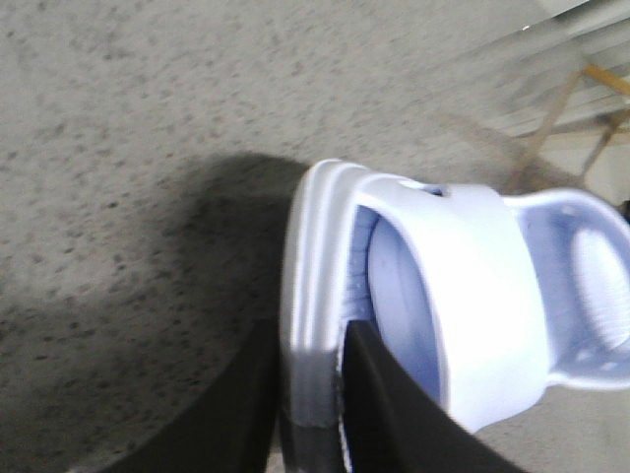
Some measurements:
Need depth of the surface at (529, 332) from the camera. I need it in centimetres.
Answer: ~16.7 centimetres
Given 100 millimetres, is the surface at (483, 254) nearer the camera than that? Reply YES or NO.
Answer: NO
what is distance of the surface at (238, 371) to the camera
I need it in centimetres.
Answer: ~8.6 centimetres
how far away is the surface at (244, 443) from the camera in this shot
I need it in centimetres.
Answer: ~6.7 centimetres
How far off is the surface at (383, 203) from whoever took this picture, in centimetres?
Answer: ~13.8 centimetres
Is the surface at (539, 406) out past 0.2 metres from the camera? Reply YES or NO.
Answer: YES
